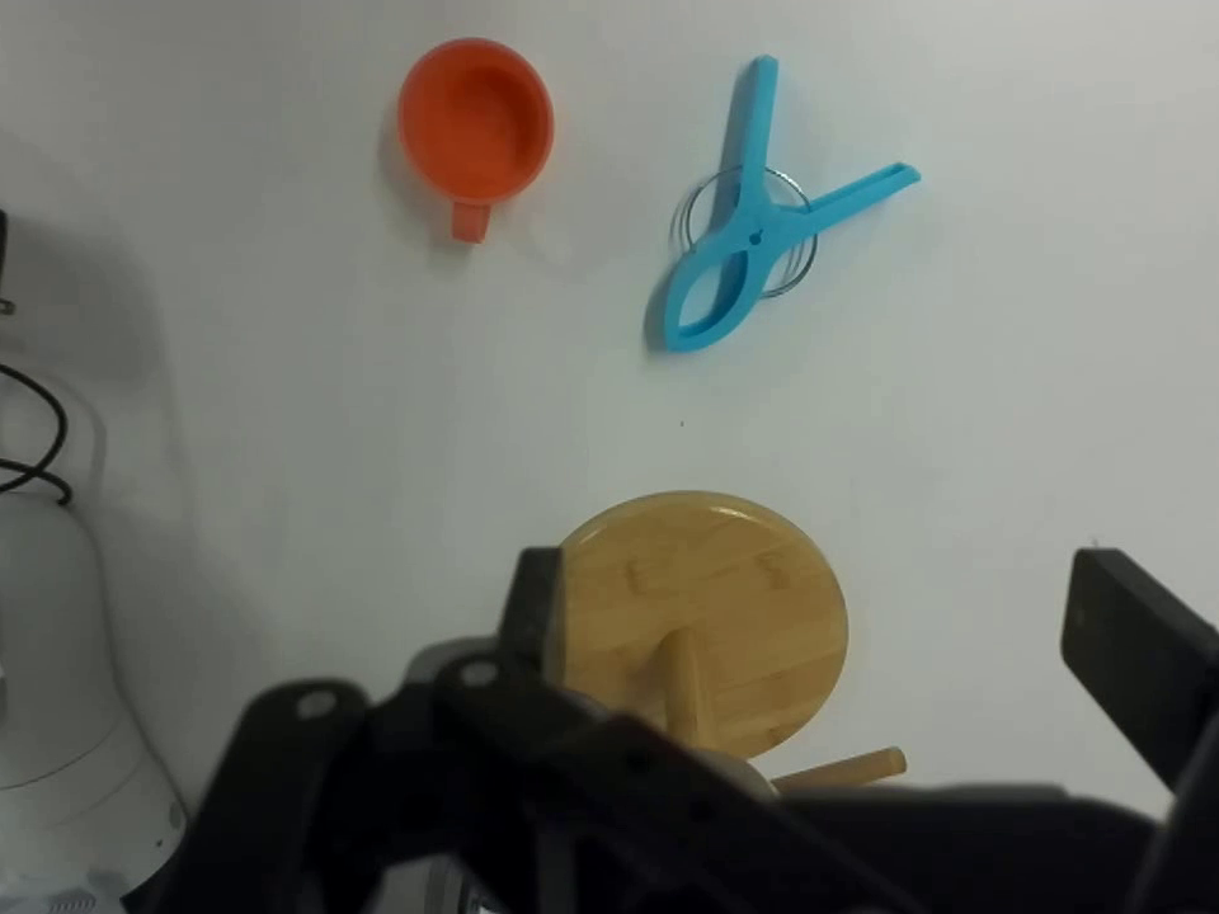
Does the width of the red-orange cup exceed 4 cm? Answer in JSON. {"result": true}
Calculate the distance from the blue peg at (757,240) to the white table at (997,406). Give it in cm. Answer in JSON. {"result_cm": 14.0}
